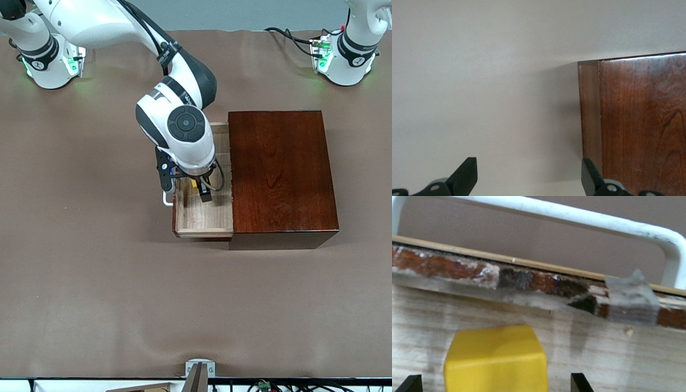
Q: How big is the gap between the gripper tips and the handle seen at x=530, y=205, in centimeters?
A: ~11.0 cm.
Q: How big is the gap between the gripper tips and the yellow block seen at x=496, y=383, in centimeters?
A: ~4.9 cm.
